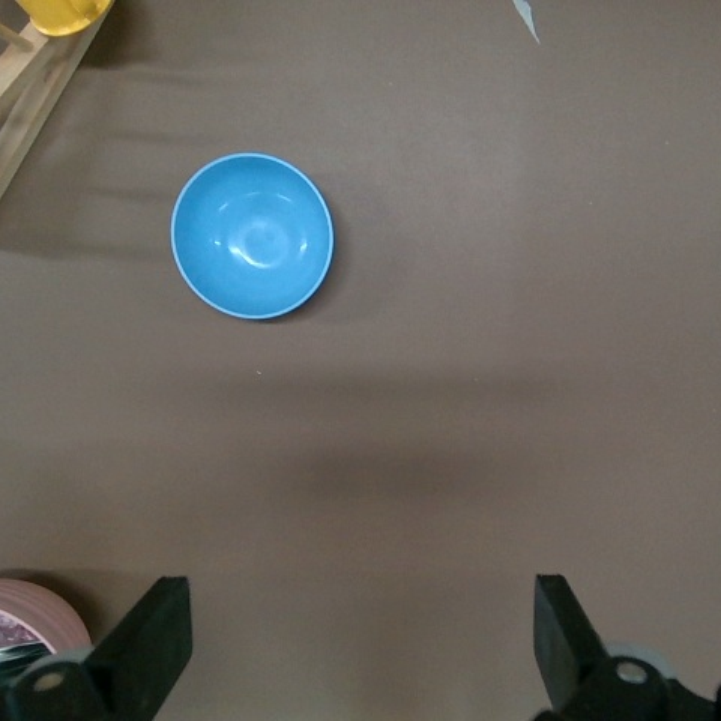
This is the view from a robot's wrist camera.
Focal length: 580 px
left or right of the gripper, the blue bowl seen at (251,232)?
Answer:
Hmm, left.
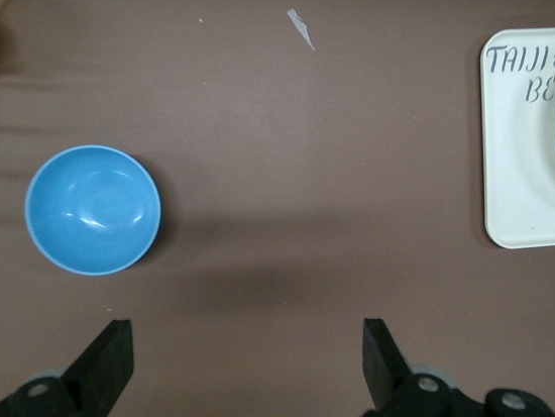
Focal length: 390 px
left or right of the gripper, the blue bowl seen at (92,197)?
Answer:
Hmm, left.
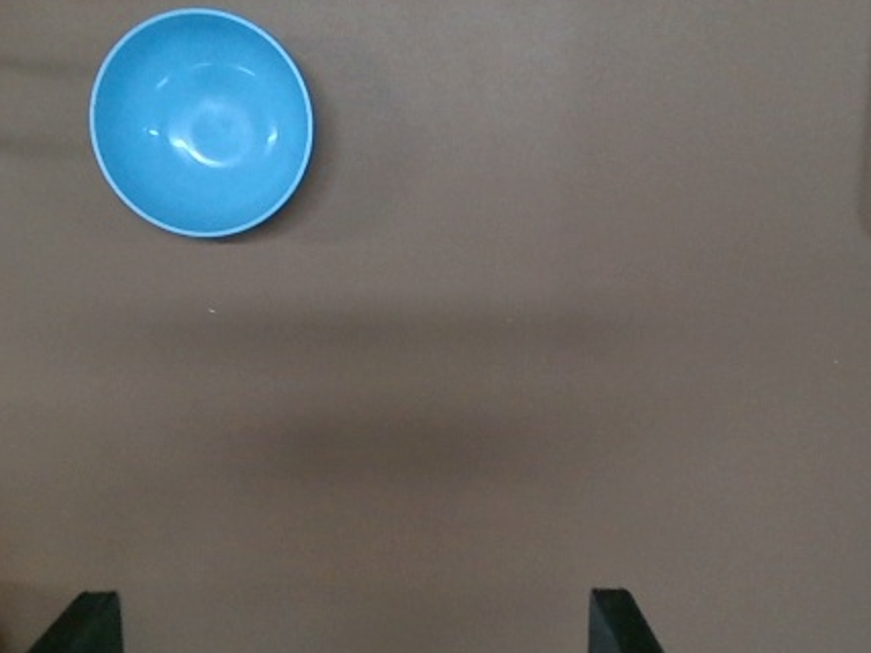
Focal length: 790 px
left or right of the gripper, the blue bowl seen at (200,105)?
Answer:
Hmm, left.
